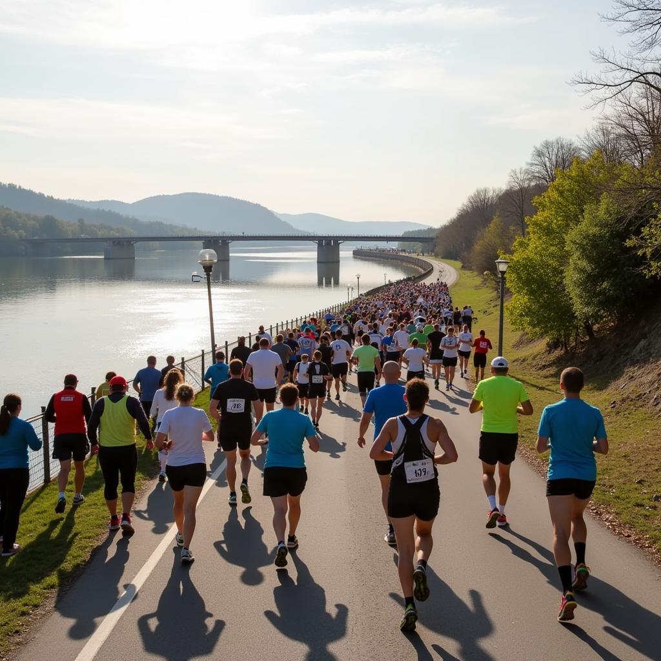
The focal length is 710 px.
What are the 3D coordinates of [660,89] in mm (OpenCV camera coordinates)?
(7632, -5584, 16406)

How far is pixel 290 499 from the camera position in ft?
23.6

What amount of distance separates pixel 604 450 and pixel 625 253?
45.5ft

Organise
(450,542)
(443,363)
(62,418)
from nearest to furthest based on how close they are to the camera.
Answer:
(450,542) < (62,418) < (443,363)

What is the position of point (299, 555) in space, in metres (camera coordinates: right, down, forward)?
(-0.31, 2.26, 7.11)

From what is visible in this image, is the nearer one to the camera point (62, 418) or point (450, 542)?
point (450, 542)

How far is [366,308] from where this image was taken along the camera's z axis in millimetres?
39625

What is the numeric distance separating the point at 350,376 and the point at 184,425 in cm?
1523

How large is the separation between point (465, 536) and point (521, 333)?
24.1 m

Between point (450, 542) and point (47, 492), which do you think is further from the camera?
point (47, 492)

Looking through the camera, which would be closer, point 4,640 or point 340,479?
point 4,640

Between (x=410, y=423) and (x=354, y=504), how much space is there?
130 inches

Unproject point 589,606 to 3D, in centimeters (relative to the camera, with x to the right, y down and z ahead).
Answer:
(216, 231, 592)

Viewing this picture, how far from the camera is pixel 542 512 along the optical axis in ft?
27.8

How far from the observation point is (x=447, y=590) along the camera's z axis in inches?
245

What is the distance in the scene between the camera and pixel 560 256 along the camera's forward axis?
925 inches

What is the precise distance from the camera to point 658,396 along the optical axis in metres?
13.4

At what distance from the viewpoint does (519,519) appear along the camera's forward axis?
8.22 meters

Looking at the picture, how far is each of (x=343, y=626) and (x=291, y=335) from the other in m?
12.6

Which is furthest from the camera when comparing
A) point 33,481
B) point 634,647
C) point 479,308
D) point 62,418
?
point 479,308

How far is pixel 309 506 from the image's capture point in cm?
866

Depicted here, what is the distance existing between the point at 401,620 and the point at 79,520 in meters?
4.47

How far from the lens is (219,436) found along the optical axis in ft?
29.4
